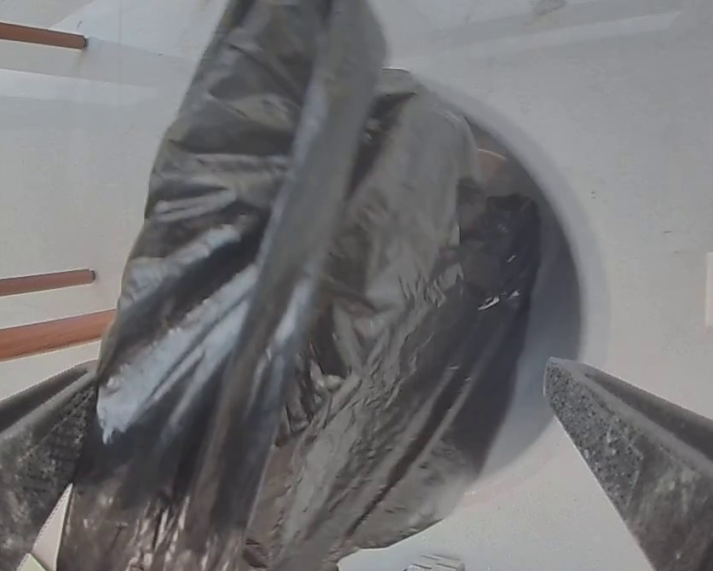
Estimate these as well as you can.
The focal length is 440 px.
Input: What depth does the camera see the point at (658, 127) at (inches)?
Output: 12.3in
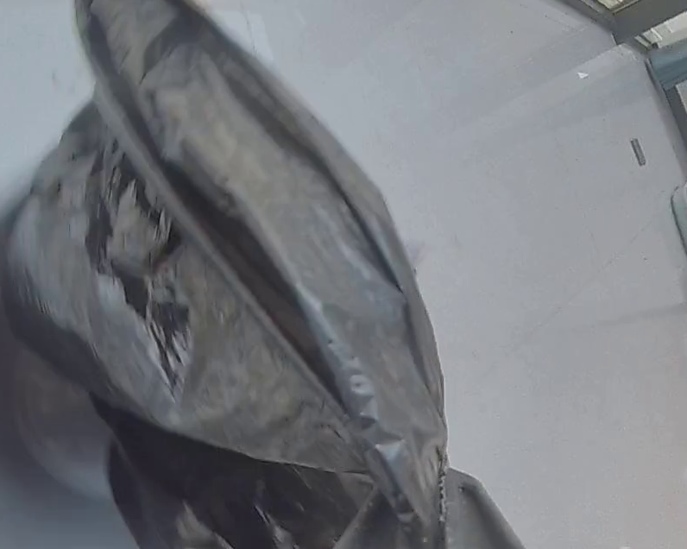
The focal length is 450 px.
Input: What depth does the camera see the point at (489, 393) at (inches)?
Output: 25.4in
